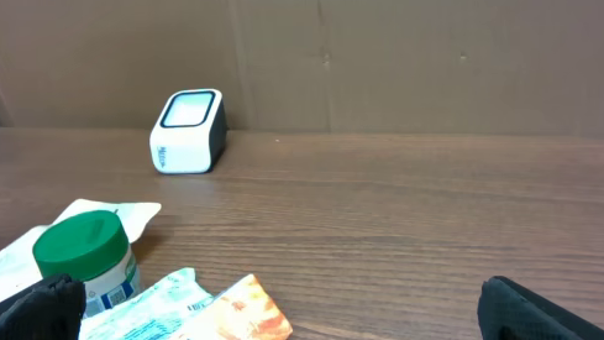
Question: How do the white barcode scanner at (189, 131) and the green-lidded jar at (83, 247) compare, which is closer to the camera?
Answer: green-lidded jar

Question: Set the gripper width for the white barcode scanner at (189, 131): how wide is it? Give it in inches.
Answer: 4.4

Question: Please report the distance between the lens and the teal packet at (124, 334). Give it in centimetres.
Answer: 28.5

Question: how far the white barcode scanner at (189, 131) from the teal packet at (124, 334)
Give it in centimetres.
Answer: 31.6

